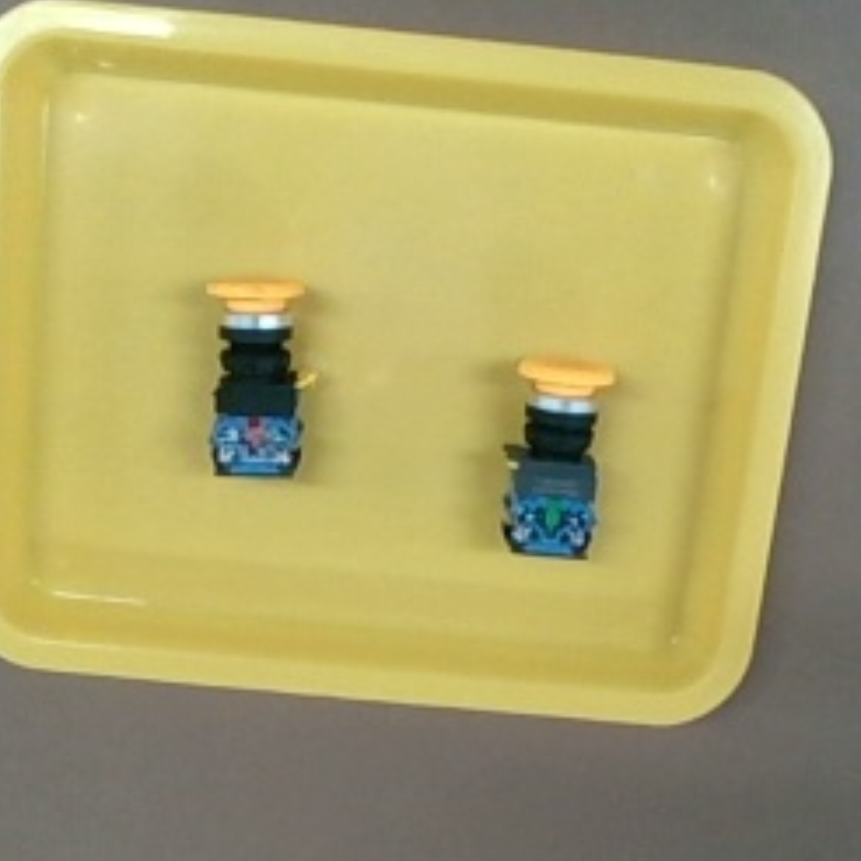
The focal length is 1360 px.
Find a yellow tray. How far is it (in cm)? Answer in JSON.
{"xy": [481, 208], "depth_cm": 55.0}
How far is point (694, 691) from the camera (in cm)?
57.0
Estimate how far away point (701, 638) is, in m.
0.58
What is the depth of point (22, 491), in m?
0.57
